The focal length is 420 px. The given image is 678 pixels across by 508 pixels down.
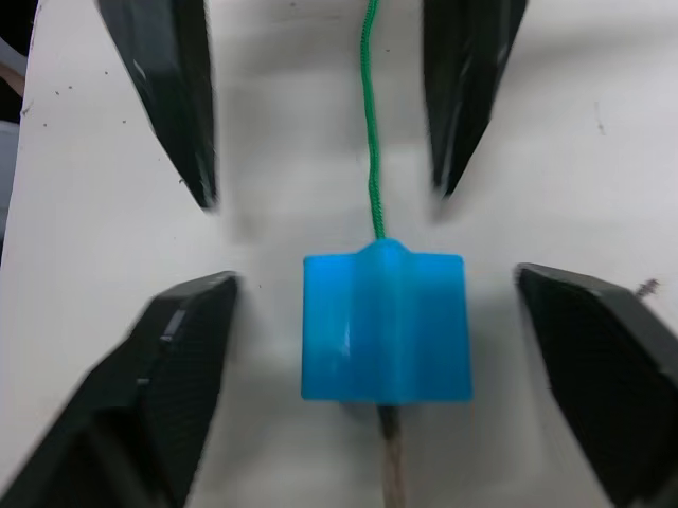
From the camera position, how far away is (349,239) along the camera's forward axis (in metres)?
0.106

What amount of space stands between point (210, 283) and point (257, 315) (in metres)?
0.015

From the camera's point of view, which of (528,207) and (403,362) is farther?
(528,207)

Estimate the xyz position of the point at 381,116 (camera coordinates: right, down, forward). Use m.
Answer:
(0.012, -0.037, 0.114)

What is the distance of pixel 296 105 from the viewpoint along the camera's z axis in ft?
0.388

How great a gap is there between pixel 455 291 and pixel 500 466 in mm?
38

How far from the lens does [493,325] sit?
0.097 m

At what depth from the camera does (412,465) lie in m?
0.086

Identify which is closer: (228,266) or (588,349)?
(588,349)

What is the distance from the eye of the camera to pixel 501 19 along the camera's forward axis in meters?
0.073

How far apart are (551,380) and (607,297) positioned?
2.4 centimetres

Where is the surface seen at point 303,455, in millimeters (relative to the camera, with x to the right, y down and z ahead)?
(-8, 44, 89)

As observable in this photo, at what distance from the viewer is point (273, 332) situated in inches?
3.93

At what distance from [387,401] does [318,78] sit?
0.091m

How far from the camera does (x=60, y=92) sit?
0.420ft

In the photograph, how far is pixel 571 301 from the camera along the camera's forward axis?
0.254ft

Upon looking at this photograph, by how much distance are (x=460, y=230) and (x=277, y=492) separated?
7.3cm

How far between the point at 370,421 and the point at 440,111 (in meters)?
0.069

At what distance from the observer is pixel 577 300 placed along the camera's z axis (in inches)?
2.96

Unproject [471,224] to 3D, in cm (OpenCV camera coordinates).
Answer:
(3.3, -0.6, 10.4)

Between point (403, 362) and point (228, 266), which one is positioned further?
point (228, 266)
